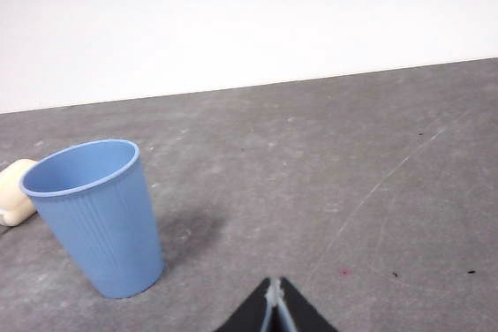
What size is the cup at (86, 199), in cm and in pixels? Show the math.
Real span ≈ 12.1 cm
Edges: (74, 145), (109, 297)
Apparent span = sqrt((109 - 74)^2 + (297 - 145)^2) = 156 px
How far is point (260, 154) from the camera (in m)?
0.501
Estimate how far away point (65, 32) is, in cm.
73.3
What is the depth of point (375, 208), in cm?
36.3
